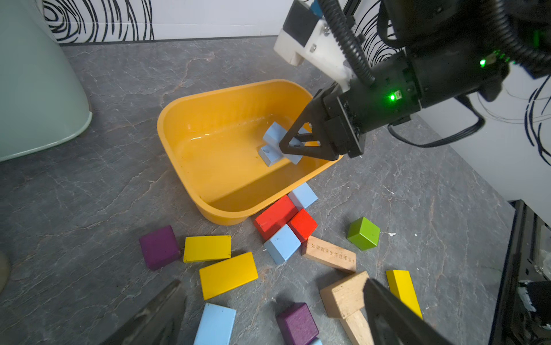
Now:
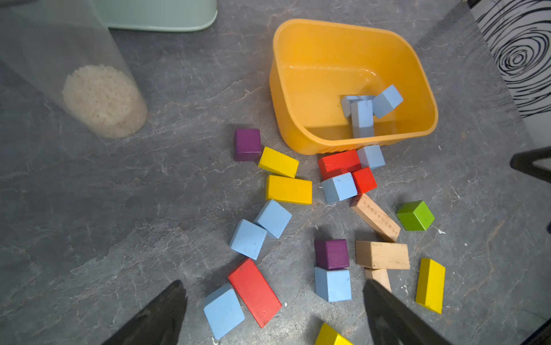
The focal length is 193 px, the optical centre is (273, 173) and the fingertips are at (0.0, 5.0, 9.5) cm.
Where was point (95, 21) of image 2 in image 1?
out of view
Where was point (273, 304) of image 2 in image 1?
out of view
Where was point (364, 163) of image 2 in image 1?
[298, 205]
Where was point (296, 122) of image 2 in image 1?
[205, 208]
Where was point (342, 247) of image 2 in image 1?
[305, 314]
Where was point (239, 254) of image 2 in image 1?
out of view
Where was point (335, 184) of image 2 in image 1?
[275, 245]
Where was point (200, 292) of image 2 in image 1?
out of view
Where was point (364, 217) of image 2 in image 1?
[318, 260]
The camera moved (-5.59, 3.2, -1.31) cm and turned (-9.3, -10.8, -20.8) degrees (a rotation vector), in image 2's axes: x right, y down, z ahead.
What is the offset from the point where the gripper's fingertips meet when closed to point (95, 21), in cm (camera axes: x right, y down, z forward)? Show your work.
Same point in image 1: out of view, so can't triangulate
Depth by eye ≈ 13.2 cm
Right of the camera ≈ -12.3 cm
Down from the camera ≈ -9.8 cm
Offset = (right, down, depth) − fingertips = (-12.3, -9.8, 13.2) − (0.0, 5.0, 9.5) = (-12.3, -14.8, 3.7) cm
Would the fingertips close on that exact spot? no
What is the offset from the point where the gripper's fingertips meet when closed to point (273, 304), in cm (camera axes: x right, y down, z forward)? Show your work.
Same point in image 1: out of view, so can't triangulate
Depth by eye ≈ 20.5 cm
Right of the camera ≈ 0.0 cm
Down from the camera ≈ 12.9 cm
Offset = (right, down, depth) − fingertips = (0.0, 12.9, 20.5) − (0.0, 5.0, 9.5) = (0.0, 7.9, 11.0) cm
Would the fingertips close on that exact spot? no
